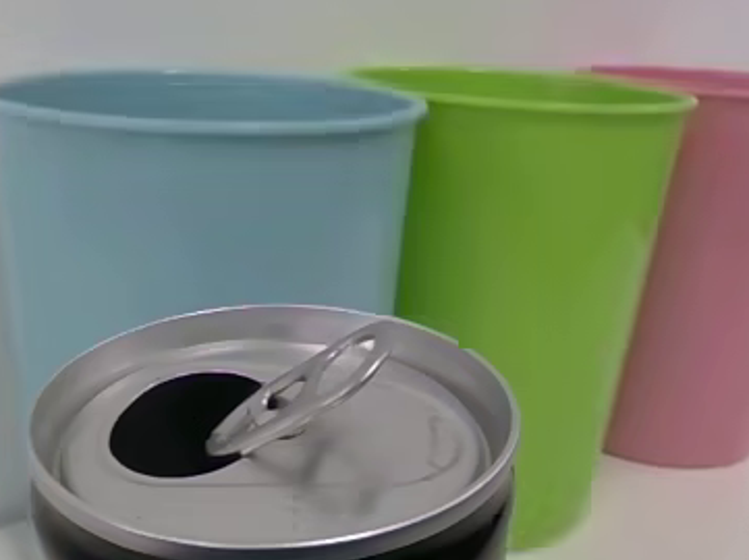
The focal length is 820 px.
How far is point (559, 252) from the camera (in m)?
0.353
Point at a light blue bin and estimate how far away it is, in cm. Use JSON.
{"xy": [100, 204], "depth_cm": 25.4}
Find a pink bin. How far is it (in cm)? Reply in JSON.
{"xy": [712, 332], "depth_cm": 46.7}
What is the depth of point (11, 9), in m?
0.338
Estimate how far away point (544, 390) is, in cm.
38.5
